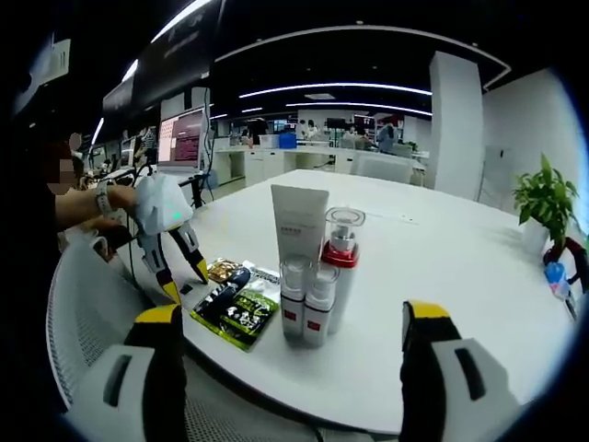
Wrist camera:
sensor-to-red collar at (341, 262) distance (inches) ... 7
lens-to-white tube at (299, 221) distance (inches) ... 8
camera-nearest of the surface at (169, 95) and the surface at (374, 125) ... surface at (169, 95)
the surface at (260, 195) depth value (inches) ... 30
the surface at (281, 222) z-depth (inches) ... 8
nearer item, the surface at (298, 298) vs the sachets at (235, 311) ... surface at (298, 298)
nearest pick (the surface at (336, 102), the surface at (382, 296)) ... surface at (382, 296)
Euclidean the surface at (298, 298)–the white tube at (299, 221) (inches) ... 3
